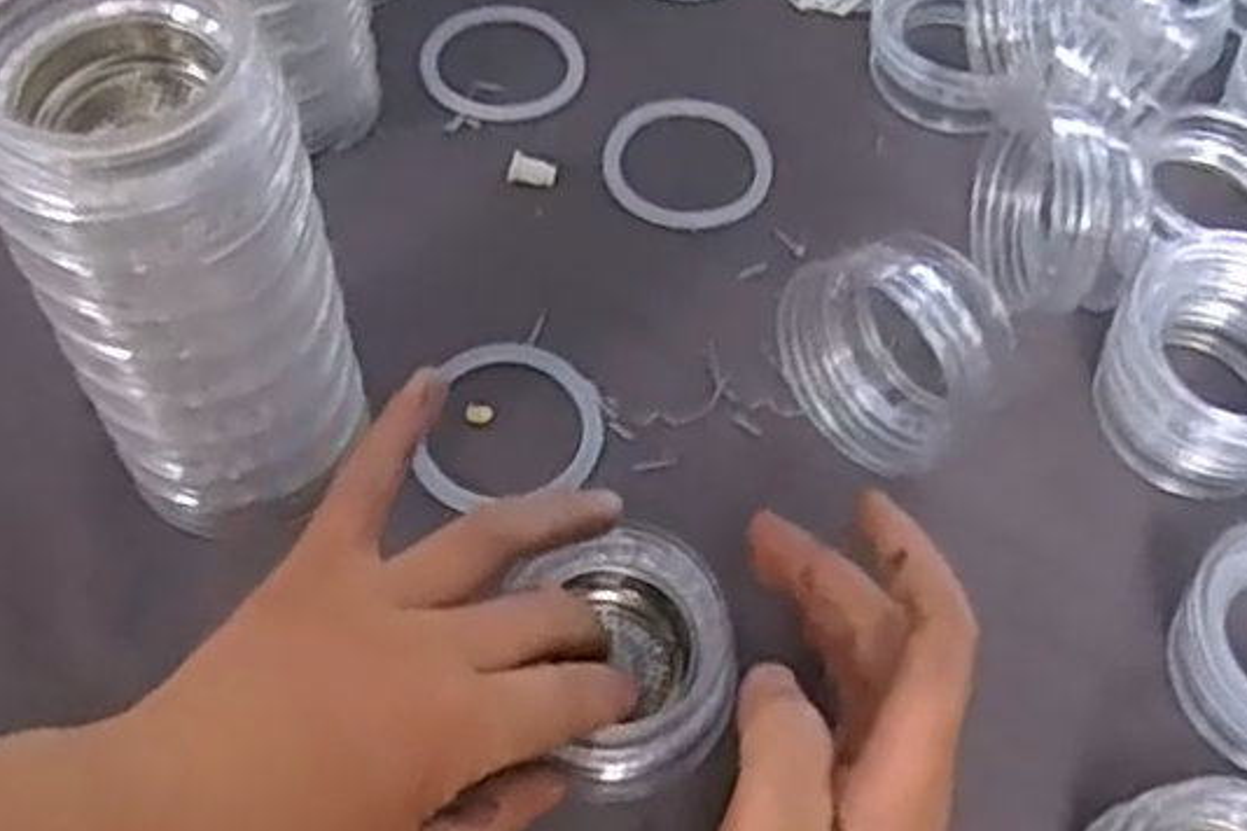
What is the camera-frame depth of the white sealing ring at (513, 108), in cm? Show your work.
Edge pixels: (418, 64), (586, 64)
Physical size across the line of sight ≈ 6.2 cm
Size in the image = 586 - 418 = 168 px
Focal length ≈ 1430 px
Depth = focal length · physical size / size in the image = 1430 · 6.2 / 168 = 52.8 cm
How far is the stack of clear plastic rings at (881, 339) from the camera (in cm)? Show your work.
Edge pixels: (896, 234), (896, 478)
Physical size across the line of sight ≈ 7.4 cm
Size in the image = 478 - 234 = 244 px
Depth = focal length · physical size / size in the image = 1430 · 7.4 / 244 = 43.4 cm
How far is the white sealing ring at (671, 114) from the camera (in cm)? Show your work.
Edge pixels: (601, 164), (774, 164)
Physical size across the line of sight ≈ 6.1 cm
Size in the image = 774 - 601 = 173 px
Depth = focal length · physical size / size in the image = 1430 · 6.1 / 173 = 50.4 cm
